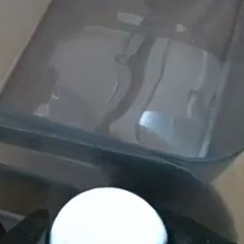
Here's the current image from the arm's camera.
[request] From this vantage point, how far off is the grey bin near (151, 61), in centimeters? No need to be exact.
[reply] Close to 25 cm.
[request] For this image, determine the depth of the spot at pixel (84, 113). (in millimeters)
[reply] Somewhere near 228 mm.
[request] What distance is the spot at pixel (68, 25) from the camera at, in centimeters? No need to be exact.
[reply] The camera is 26 cm from the spot at pixel (68, 25).
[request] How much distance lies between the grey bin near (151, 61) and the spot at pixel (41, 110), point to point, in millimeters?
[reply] I'd say 73 mm.
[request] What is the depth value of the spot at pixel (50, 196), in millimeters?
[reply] Depth: 156 mm.
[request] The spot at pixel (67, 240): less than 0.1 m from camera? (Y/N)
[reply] Y
